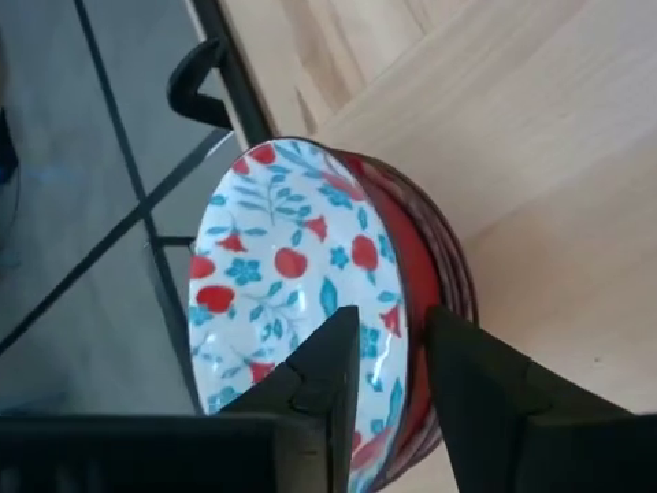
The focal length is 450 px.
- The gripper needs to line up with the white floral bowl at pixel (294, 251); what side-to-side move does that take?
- It's 3.5 cm left.
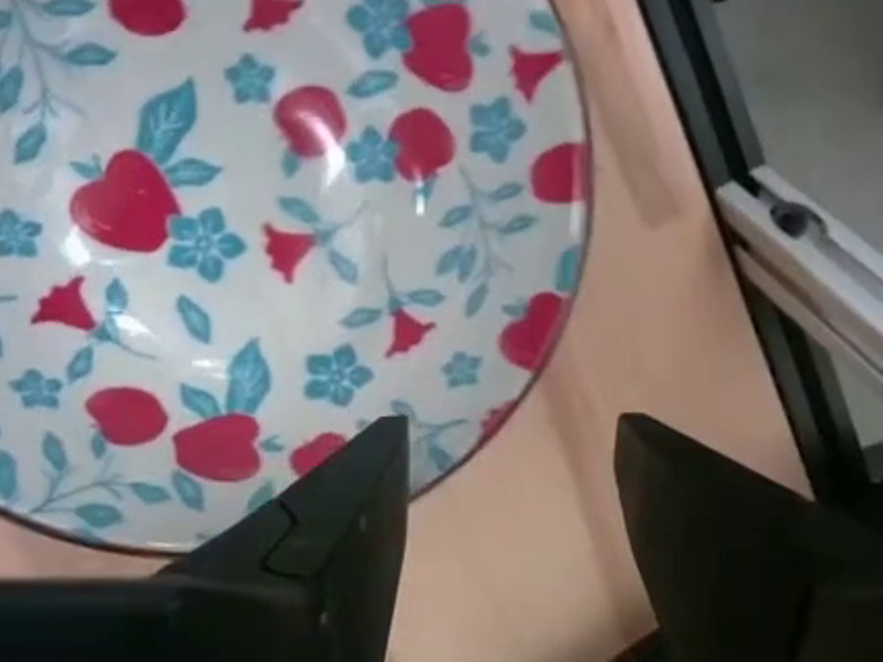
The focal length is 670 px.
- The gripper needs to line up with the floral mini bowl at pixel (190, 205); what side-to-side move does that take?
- It's 6.6 cm left.
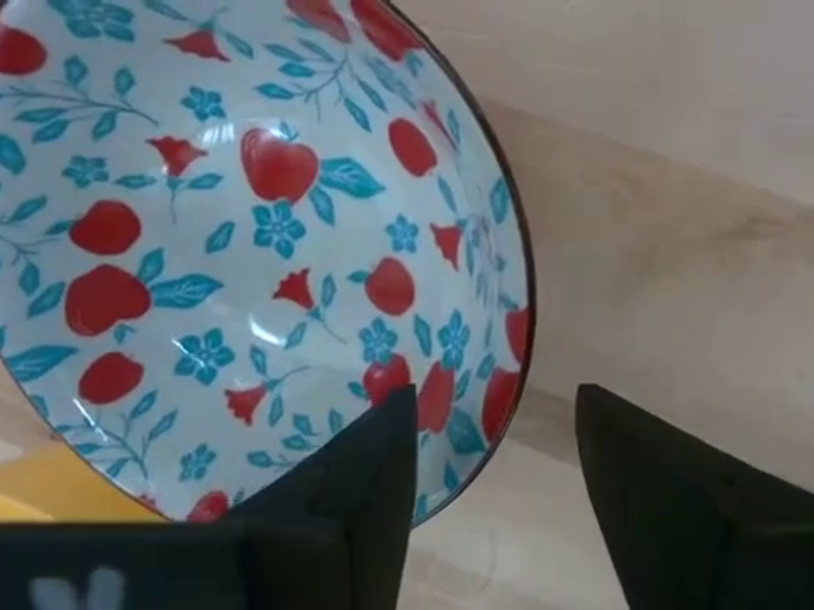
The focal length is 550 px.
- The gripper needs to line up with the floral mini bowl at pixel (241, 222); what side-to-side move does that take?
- It's 6.3 cm left.
